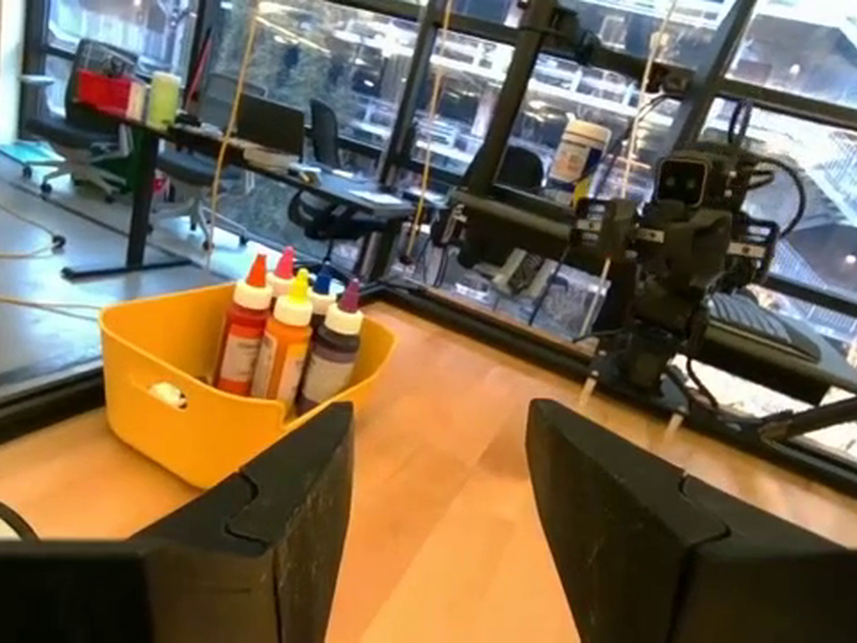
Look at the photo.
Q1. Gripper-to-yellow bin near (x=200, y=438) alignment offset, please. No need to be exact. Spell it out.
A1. Left: twelve centimetres, down: twelve centimetres

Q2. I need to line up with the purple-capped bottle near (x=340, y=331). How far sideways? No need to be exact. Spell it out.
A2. Left: five centimetres

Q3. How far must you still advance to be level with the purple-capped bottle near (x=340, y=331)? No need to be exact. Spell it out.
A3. Thirty-one centimetres

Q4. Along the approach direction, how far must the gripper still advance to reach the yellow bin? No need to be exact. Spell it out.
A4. Twenty centimetres

